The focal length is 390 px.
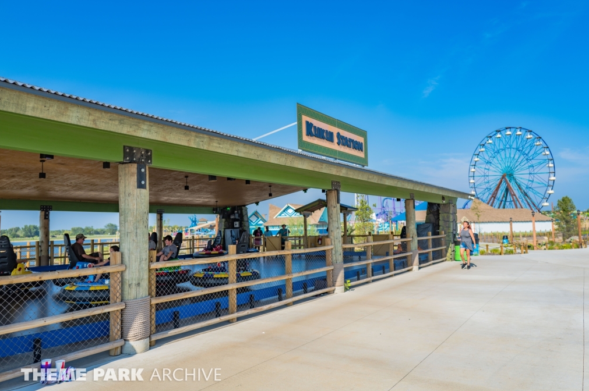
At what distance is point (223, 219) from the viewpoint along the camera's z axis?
817 inches

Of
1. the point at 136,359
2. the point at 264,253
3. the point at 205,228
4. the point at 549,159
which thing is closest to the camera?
the point at 136,359

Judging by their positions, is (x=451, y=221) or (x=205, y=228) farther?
(x=205, y=228)

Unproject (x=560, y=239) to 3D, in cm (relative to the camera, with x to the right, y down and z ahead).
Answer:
(2744, 453, 4018)

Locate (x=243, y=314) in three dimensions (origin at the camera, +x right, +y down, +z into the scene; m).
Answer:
(-0.85, 1.97, 6.45)

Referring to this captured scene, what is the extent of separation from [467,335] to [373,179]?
5535mm

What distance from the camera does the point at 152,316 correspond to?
5.37m

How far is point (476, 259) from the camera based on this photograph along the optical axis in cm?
1690

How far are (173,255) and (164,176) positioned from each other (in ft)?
8.57

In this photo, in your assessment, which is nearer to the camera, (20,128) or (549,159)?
(20,128)

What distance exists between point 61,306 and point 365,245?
22.8ft

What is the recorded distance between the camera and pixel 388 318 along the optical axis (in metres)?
6.54

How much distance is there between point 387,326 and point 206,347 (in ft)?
8.97

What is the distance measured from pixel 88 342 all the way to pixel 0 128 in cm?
282

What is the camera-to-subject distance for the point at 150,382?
3.98 meters

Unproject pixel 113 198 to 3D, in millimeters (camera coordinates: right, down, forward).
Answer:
(-7031, 102, 15111)

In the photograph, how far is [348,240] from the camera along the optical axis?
19594mm

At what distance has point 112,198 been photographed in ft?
49.5

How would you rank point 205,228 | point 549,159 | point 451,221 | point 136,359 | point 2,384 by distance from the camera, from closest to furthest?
point 2,384
point 136,359
point 451,221
point 549,159
point 205,228

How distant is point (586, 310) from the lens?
6.79 meters

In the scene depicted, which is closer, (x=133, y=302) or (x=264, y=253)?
(x=133, y=302)

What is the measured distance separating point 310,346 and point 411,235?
9.01m

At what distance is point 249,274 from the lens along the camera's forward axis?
31.1ft
